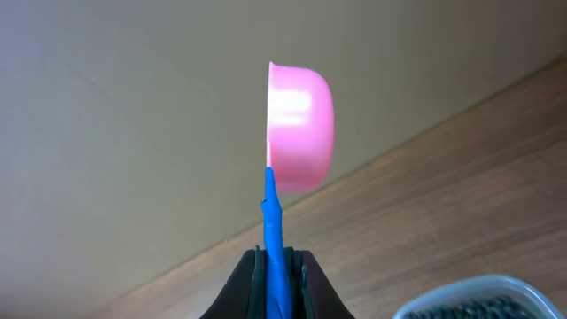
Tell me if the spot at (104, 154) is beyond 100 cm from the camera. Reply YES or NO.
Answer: NO
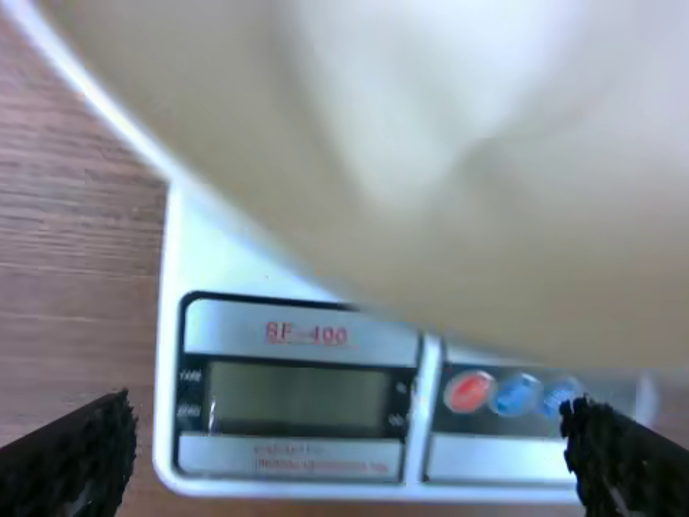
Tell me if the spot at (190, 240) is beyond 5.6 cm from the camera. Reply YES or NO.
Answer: YES
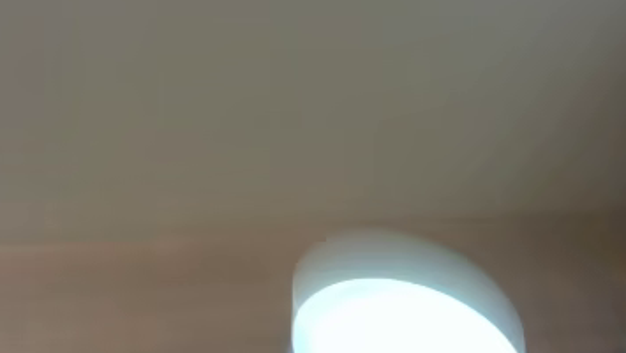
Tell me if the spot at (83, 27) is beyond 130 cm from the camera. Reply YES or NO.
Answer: NO
